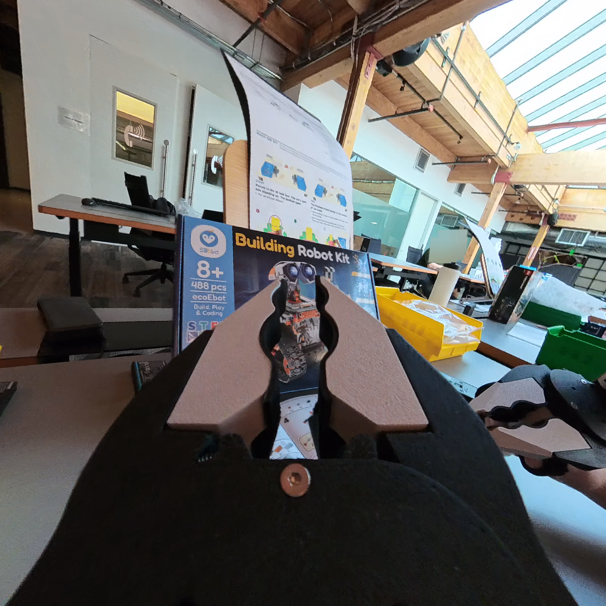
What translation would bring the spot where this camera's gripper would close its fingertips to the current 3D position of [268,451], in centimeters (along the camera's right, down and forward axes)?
(-3.4, 16.3, 10.2)

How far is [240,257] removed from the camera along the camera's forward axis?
335 millimetres

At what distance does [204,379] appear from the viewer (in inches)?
2.99

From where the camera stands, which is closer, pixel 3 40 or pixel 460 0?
pixel 460 0

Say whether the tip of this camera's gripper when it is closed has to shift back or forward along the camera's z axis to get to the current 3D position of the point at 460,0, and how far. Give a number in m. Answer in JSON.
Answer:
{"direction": "forward", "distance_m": 1.895}

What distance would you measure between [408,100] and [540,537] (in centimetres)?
601.9

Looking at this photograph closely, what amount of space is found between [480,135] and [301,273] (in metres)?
6.054

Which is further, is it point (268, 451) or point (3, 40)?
point (3, 40)

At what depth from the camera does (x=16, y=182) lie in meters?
4.565

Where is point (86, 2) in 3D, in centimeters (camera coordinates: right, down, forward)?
(-236.2, -328.0, 278.0)

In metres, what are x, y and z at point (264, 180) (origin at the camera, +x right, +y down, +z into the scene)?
(-0.065, -0.211, 0.437)

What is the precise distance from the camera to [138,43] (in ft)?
10.160

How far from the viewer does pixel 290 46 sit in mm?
3509

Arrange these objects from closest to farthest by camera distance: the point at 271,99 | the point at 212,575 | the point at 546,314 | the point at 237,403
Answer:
the point at 212,575 < the point at 237,403 < the point at 271,99 < the point at 546,314

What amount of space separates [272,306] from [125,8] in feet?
15.971

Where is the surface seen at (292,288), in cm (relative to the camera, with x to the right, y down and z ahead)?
(-1.6, -2.1, 36.4)

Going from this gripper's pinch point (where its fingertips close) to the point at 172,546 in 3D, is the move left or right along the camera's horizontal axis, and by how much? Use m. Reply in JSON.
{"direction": "left", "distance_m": 0.021}

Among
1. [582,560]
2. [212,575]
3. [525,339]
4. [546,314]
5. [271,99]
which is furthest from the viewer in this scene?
[546,314]

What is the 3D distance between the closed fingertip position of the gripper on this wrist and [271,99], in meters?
0.497

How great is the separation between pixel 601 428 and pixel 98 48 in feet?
15.996

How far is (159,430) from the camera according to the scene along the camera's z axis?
63 mm

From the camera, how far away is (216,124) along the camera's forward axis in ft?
12.605

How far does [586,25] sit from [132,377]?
6217mm

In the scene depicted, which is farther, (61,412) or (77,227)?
(77,227)

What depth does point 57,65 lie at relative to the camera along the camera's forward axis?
2844 millimetres

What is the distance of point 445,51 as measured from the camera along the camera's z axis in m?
3.323

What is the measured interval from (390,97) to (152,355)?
5.908 meters
